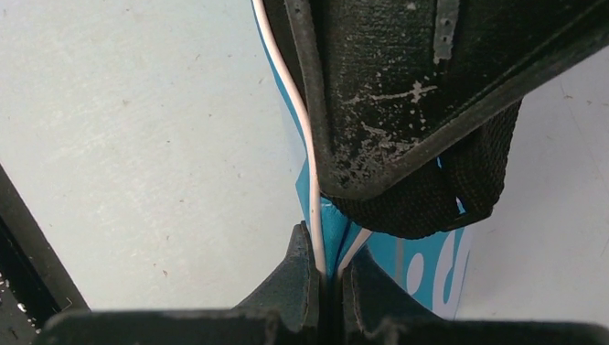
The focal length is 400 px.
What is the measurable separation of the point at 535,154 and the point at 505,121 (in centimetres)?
25.4

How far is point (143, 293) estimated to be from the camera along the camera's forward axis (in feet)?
0.927

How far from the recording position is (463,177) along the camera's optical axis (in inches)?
3.50

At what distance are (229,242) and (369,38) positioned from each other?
0.240 metres

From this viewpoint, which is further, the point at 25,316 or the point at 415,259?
the point at 25,316

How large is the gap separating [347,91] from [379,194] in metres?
0.025

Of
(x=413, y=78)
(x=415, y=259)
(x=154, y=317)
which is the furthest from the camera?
(x=415, y=259)

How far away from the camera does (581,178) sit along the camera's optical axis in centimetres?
31.0

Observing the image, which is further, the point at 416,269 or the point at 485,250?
the point at 485,250

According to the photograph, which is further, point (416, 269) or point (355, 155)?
point (416, 269)

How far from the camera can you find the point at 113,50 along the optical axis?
0.273 metres

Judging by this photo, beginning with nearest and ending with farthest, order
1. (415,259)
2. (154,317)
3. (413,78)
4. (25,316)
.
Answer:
(154,317) → (413,78) → (415,259) → (25,316)

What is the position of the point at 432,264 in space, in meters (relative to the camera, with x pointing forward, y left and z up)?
(0.210, -0.070, -0.050)

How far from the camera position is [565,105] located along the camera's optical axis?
1.001 feet

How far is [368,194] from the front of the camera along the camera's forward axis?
8.6 cm

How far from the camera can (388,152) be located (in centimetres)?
7.8

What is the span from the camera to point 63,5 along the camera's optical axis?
269 mm

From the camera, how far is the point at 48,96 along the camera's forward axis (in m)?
0.271

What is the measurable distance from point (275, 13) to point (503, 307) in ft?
1.034

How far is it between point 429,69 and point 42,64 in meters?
0.283

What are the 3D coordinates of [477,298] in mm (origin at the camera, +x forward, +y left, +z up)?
(307, -142, -103)

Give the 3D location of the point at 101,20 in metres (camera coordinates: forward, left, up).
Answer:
(0.271, 0.131, 0.099)

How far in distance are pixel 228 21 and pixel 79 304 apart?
223 mm
